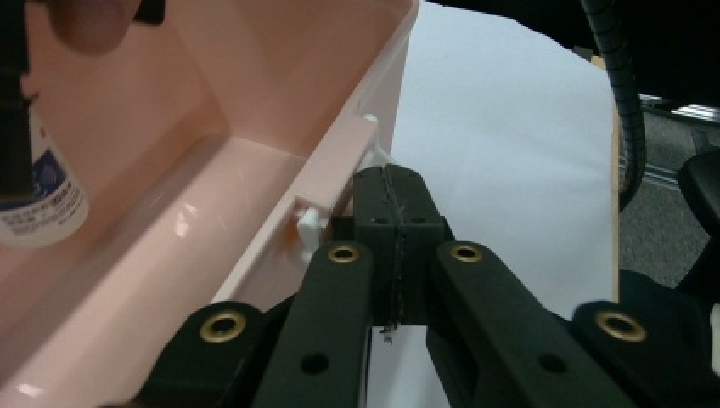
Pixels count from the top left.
Query: I need to know: is the inner wall near (253, 77) over 10 cm from the camera?
Result: Yes.
Query: In this picture, how far from the camera is the spot at (36, 332)? Answer in a sentence.
Result: It's 18.5 cm away.
Query: Is the spot at (175, 148) nearer than 10 cm to the camera or not?
Result: No.
Query: Is the spot at (669, 308) farther from the camera than the spot at (94, 303), or is it the other way around? Tell me briefly.
Result: Farther: the spot at (669, 308)
